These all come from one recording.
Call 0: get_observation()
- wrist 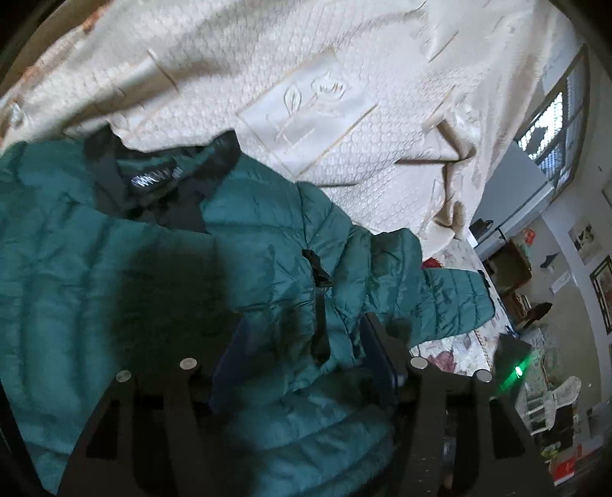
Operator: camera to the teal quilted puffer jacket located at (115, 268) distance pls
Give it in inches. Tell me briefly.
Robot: I'd say 5 inches.
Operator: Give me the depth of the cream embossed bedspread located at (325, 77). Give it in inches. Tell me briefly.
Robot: That's 10 inches.
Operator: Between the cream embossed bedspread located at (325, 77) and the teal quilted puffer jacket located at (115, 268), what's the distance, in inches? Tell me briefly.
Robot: Roughly 13 inches in a straight line.
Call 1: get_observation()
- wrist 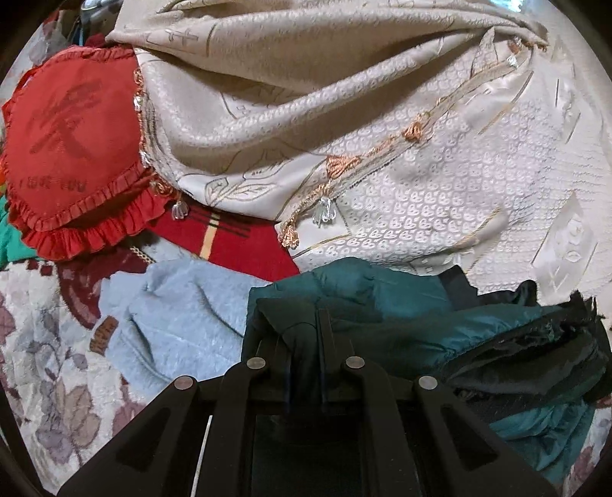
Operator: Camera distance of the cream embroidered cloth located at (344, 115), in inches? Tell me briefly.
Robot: Looks like 8 inches.
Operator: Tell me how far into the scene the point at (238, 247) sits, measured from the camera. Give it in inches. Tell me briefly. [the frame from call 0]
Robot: Roughly 8 inches from the viewpoint.
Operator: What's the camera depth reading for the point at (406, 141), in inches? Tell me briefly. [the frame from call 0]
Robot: 12 inches from the camera.
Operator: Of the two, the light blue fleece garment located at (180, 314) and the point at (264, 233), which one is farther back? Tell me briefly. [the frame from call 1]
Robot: The point at (264, 233), I'd say.
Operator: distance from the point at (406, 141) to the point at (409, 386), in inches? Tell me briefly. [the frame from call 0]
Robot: They're about 14 inches apart.
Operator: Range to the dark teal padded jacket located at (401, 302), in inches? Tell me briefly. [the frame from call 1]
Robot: I'd say 7 inches.
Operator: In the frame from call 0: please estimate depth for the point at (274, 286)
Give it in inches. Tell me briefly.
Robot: The point at (274, 286) sits about 8 inches away.
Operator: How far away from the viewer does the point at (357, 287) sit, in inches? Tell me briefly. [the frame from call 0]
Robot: Its depth is about 10 inches.
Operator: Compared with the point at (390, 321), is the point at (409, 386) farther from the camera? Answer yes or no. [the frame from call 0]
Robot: No
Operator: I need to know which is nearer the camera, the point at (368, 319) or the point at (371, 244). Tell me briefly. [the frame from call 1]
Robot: That's the point at (368, 319).
